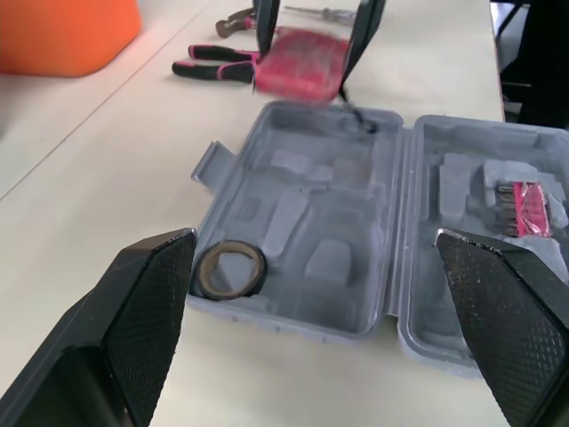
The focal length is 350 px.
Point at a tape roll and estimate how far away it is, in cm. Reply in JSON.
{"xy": [208, 261], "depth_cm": 21.9}
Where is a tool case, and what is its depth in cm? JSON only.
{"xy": [344, 206], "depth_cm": 24.8}
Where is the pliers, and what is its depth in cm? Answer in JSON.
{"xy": [240, 70], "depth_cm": 36.5}
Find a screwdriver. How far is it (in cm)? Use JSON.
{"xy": [331, 15], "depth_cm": 45.0}
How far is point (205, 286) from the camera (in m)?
0.21
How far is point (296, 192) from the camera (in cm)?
25.7
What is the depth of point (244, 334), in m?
0.20
